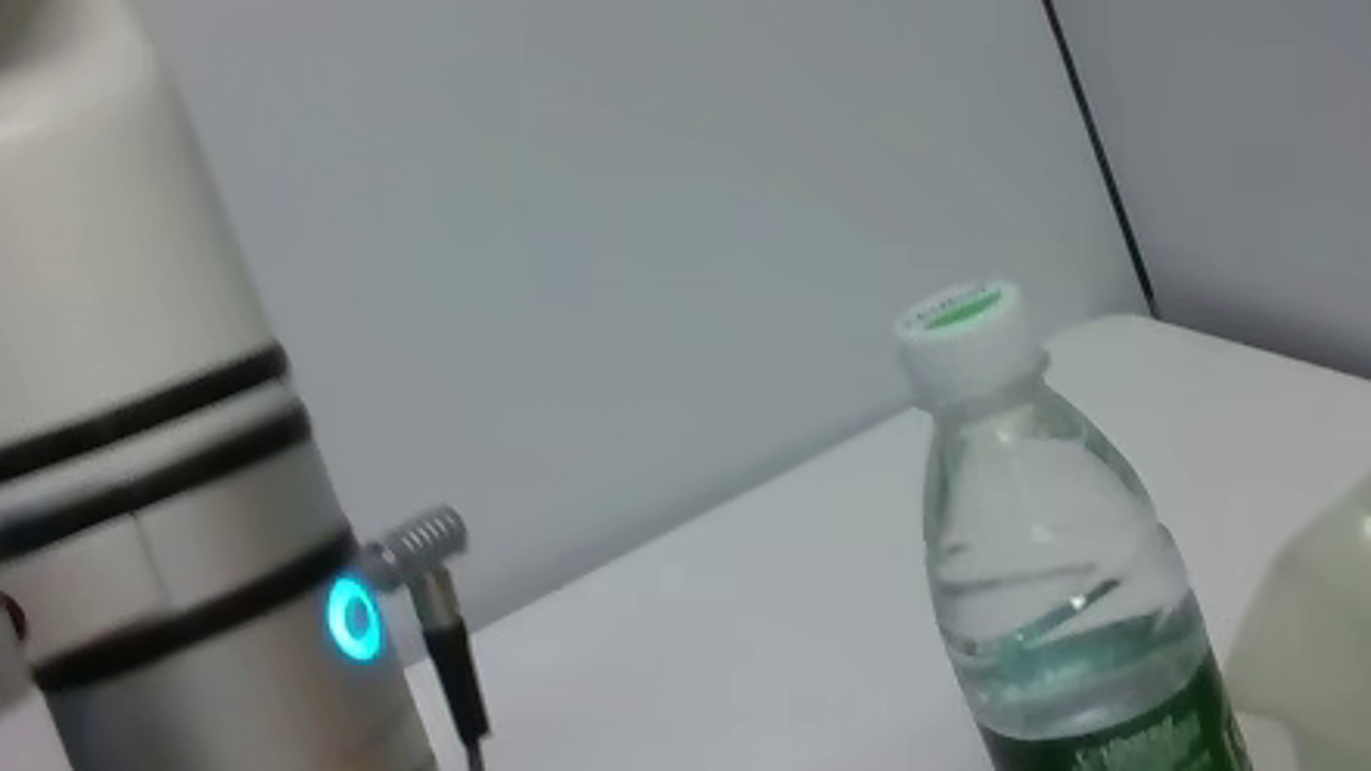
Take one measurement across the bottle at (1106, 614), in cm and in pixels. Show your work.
Actual size ~ 5.7 cm
Opposite edges: (955, 667), (1190, 585)
Apparent size = sqrt((1190 - 955)**2 + (667 - 585)**2) = 249 px
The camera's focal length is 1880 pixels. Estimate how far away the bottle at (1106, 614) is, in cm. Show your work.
Depth = focal length * actual size / apparent size = 1880 * 5.7 / 249 = 43.0 cm
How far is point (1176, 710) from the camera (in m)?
0.428
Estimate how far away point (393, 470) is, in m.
0.820
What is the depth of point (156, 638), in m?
0.339
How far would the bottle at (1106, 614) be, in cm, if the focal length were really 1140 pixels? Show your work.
Depth = focal length * actual size / apparent size = 1140 * 5.7 / 249 = 26.1 cm
